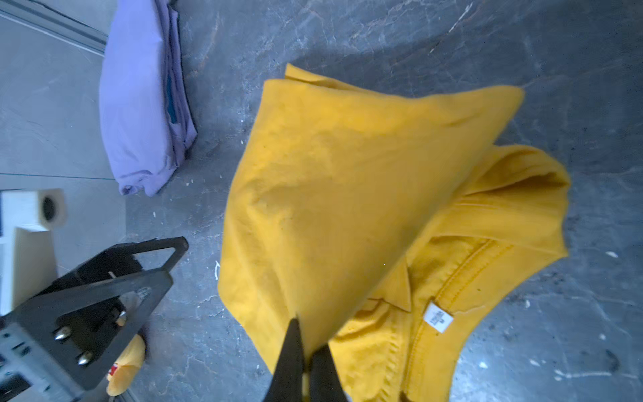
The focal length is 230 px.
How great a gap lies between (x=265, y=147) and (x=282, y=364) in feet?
0.550

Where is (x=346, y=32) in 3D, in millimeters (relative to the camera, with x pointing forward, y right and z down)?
(199, 31, -139)

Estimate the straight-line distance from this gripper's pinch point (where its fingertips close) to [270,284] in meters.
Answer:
0.091

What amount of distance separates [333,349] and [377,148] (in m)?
0.138

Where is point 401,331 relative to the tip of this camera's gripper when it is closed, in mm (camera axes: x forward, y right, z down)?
(55, 59, 30)

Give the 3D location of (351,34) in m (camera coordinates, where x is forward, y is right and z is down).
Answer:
(0.197, 0.035, -0.136)

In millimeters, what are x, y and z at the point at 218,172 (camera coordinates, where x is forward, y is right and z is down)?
(308, -128, -36)

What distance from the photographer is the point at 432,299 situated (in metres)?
0.145

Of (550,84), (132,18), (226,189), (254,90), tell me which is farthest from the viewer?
(132,18)

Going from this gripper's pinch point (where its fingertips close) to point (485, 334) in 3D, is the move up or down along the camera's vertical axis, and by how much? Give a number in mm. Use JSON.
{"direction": "down", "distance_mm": 32}

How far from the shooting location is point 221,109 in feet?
0.987

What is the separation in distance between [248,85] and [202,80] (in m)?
0.100

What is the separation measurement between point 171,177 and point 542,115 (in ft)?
1.473

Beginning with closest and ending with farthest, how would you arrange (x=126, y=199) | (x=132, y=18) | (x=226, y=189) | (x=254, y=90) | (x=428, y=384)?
(x=428, y=384)
(x=254, y=90)
(x=226, y=189)
(x=132, y=18)
(x=126, y=199)

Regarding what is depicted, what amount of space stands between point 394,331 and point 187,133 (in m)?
0.342

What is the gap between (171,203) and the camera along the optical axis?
0.382 metres

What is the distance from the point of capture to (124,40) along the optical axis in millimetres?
361

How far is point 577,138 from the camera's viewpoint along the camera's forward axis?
12.6cm

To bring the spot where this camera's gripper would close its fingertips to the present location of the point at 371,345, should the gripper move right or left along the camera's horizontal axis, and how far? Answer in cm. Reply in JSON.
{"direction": "right", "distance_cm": 4.2}

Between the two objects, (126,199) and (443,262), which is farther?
(126,199)

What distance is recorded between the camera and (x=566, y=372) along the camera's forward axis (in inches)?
5.12

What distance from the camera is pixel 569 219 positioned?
12.8 centimetres

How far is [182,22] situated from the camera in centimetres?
34.9

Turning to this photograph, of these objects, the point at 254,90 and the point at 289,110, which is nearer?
the point at 289,110

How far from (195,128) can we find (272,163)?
0.208 m

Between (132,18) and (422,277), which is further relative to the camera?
(132,18)

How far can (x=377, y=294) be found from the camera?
0.517 feet
